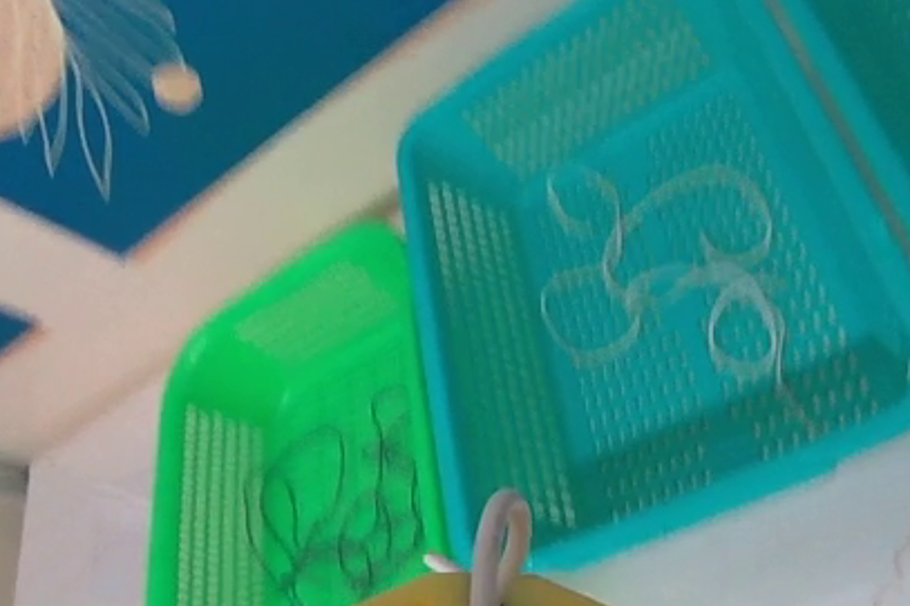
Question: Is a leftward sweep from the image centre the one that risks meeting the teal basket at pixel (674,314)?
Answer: no

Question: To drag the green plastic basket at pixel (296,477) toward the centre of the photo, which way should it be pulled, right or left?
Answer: right

